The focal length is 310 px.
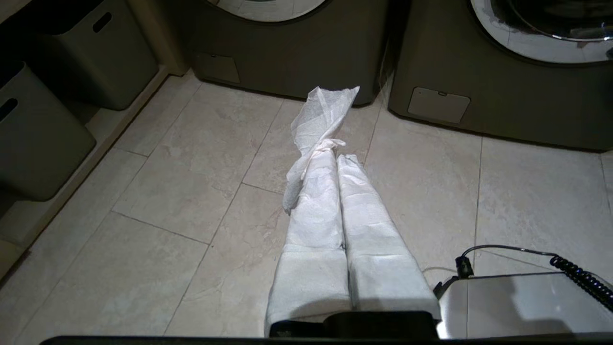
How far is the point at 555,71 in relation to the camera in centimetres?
77.5

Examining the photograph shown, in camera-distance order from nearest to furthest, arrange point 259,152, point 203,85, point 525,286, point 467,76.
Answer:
1. point 525,286
2. point 467,76
3. point 259,152
4. point 203,85

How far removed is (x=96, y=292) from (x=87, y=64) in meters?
0.662

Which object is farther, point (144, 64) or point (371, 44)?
point (144, 64)

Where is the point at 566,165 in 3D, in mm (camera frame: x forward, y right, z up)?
(961, 799, 36)

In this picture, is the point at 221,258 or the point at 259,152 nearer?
the point at 221,258

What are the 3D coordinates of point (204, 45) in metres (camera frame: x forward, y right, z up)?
(1.068, -0.355, 0.452)

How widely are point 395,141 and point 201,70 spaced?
2.517 feet

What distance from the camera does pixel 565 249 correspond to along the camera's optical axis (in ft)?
2.737

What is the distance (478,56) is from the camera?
808 mm

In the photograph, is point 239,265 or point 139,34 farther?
point 139,34

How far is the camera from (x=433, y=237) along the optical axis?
876 mm

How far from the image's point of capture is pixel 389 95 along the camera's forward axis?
3.501 ft

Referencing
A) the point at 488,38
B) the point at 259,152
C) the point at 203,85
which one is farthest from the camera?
the point at 203,85

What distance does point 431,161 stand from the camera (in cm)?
99.9

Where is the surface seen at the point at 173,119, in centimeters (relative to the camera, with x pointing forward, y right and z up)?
(114.9, -49.4, 21.2)

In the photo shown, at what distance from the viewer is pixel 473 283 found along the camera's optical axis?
55.5 centimetres

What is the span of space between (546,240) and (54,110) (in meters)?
1.415

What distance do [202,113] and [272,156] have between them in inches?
13.39

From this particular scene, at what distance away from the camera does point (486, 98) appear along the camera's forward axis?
900 millimetres

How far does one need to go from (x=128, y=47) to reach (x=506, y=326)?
1.264 metres

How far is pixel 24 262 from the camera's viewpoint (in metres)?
0.912

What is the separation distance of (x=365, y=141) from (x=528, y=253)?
1.836 ft
